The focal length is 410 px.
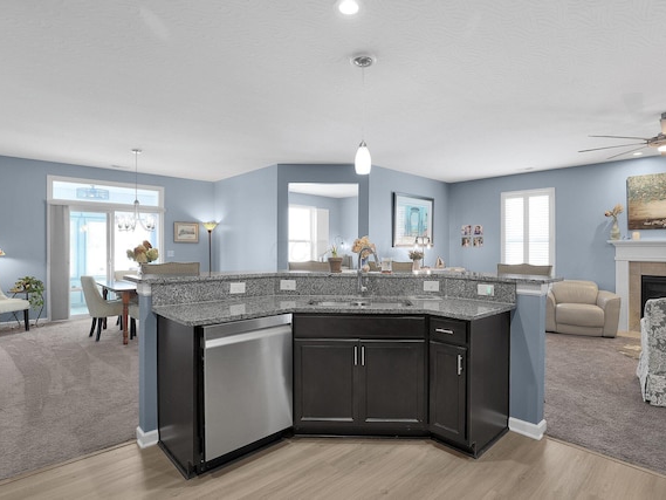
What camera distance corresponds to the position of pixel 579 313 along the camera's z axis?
5557 millimetres

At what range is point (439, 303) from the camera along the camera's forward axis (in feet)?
9.39

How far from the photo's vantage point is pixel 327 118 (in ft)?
14.1

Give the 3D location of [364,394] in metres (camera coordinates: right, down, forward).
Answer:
(0.21, 0.95, 2.67)

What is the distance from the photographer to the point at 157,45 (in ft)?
9.01

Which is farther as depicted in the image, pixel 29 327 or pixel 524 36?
pixel 29 327

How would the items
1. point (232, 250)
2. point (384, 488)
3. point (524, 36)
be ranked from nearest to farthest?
point (384, 488) < point (524, 36) < point (232, 250)

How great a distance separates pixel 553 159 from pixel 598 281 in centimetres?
208

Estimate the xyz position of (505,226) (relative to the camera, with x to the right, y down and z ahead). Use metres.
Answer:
(3.21, -0.43, 7.50)

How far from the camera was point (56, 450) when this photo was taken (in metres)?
2.61

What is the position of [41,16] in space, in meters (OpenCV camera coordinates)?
(-1.71, -1.37, 2.44)

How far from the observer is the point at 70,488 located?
2.21 meters

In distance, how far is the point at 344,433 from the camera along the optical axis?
271cm

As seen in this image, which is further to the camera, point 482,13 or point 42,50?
point 42,50

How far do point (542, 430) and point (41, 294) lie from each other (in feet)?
23.7

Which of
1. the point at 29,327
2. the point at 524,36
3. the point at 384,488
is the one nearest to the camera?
the point at 384,488

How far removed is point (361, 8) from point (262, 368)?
2185 millimetres

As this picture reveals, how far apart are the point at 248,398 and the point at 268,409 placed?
0.58 feet

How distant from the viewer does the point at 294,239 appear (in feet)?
30.1

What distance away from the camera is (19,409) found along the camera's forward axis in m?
3.24

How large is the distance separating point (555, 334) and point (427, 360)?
412 centimetres

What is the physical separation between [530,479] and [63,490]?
8.33 ft
